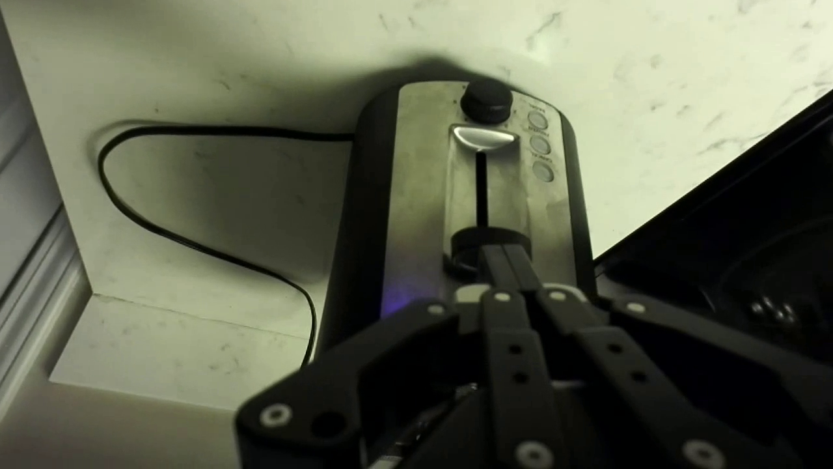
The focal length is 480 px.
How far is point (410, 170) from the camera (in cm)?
25.8
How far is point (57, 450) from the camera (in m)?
0.530
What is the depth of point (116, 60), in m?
0.317
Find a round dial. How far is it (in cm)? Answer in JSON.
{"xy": [487, 101], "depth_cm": 26.8}
